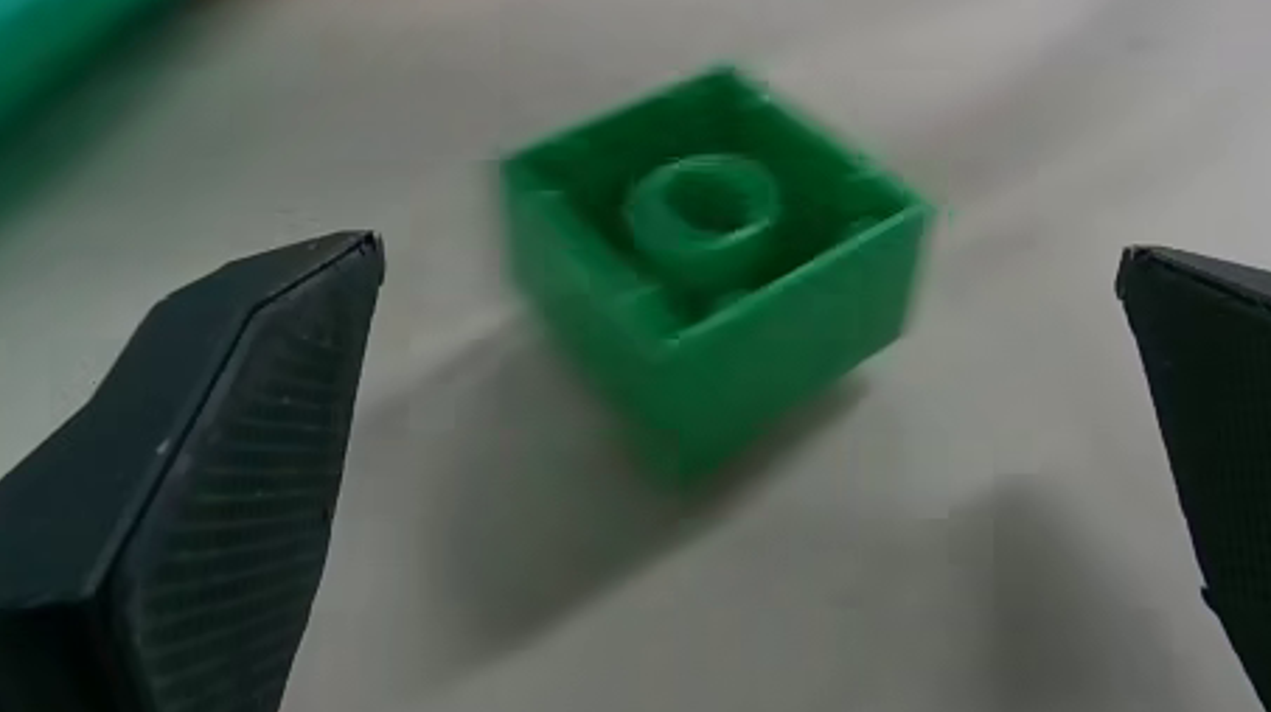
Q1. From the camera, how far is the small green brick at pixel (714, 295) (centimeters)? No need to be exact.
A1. About 11 cm

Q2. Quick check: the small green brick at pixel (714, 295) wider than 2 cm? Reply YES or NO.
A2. YES

